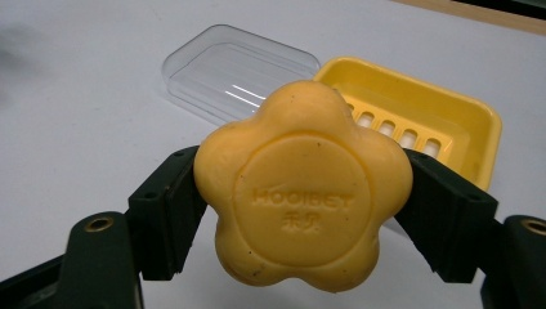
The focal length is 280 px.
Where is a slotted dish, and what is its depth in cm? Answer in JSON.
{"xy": [419, 121], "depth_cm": 21.8}
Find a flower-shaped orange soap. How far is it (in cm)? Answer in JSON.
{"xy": [303, 187], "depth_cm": 6.8}
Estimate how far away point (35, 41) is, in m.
0.308
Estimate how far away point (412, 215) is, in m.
0.083
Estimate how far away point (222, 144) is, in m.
0.072
